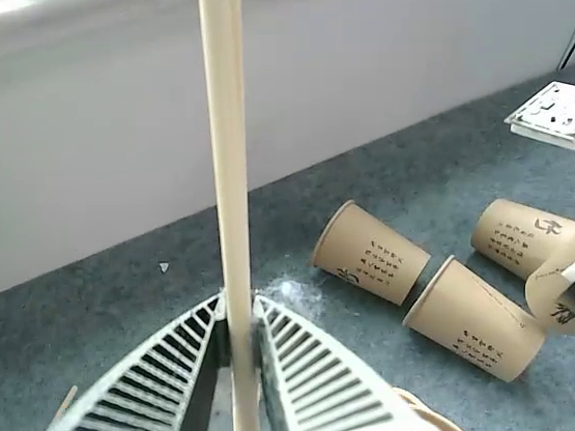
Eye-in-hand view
Q1. What is the length of the tan paper cup at pixel <357, 249> at its widest or tallest, whichever is longer?
A. 4.2 cm
B. 8.9 cm
C. 1.9 cm
A1. B. 8.9 cm

Q2. Does the tan paper cup at pixel <357, 249> have a width larger than 3 cm?
A. No
B. Yes
A2. B. Yes

Q3. Depth reading at the tan paper cup at pixel <357, 249>?
A. 41.3 cm
B. 19.1 cm
C. 193.7 cm
D. 89.5 cm
A3. A. 41.3 cm

